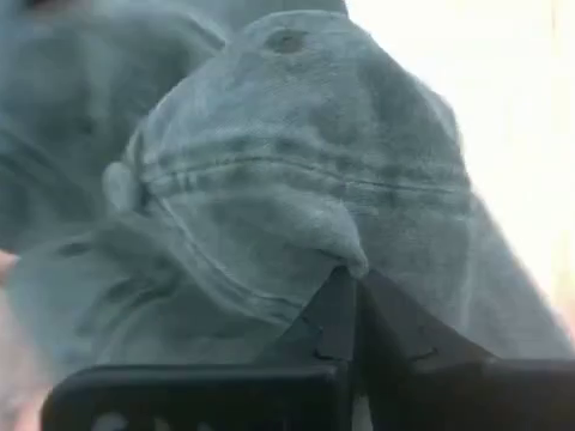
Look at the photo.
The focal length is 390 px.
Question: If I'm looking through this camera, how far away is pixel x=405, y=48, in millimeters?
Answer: 216 mm.

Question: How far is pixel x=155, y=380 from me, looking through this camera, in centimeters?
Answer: 4 cm.

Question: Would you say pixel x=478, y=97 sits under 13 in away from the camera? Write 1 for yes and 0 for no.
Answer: 1

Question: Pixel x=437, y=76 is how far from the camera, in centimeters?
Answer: 21 cm.

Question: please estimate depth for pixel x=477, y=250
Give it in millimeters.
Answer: 125 mm.

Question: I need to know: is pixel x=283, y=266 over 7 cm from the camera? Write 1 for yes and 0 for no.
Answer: 1

